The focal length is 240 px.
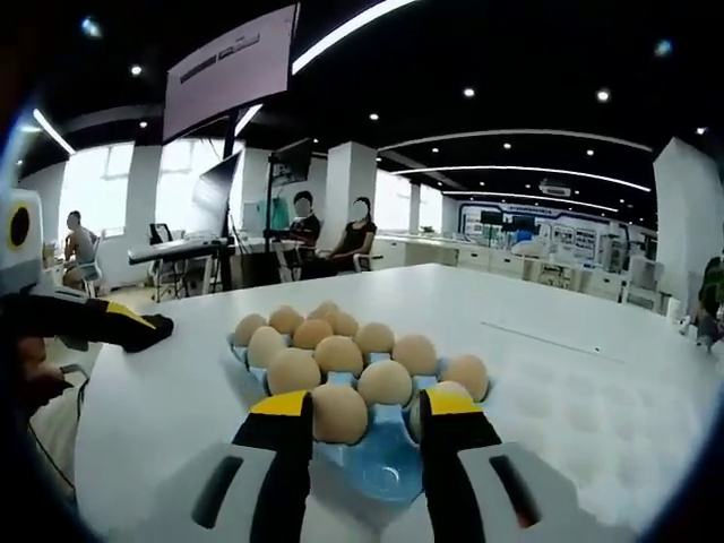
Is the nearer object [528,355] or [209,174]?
[528,355]

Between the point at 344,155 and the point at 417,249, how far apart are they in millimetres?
2446

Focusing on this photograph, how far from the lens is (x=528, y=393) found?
0.148m

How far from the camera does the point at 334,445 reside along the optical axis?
0.111m

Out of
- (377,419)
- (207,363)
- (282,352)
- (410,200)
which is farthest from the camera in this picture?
(410,200)

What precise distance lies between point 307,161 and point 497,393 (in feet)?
5.773

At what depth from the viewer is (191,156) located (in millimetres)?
3142

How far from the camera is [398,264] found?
3.334 meters

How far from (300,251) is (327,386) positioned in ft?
8.165

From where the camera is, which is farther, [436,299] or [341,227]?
[341,227]

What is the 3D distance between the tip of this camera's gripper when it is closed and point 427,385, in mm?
58

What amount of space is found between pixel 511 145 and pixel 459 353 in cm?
487.7

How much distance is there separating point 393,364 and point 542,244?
121.56 inches

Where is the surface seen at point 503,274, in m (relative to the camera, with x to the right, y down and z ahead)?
(1.512, -0.070, 2.308)

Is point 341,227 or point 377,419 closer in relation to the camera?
point 377,419

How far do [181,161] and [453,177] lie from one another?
647.6 centimetres

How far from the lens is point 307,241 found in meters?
2.541

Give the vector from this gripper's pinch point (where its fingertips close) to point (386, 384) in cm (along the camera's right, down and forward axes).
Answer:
(0.3, 1.5, 2.5)

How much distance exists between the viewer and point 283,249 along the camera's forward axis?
6.844 ft

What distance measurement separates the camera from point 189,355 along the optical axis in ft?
0.737

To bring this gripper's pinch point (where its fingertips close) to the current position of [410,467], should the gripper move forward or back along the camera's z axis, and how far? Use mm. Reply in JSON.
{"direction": "back", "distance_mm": 26}

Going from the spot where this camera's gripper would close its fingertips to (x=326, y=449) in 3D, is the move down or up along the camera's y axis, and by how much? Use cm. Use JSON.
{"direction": "down", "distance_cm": 3.9}

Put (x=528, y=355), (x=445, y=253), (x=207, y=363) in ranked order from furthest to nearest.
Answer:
(x=445, y=253), (x=528, y=355), (x=207, y=363)

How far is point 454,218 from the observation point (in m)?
6.204

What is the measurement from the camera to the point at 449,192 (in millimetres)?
6038

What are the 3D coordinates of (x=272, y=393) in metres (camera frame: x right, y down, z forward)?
(-0.070, 0.084, 0.155)

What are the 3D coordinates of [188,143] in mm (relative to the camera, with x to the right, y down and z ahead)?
(-3376, -2617, 3008)
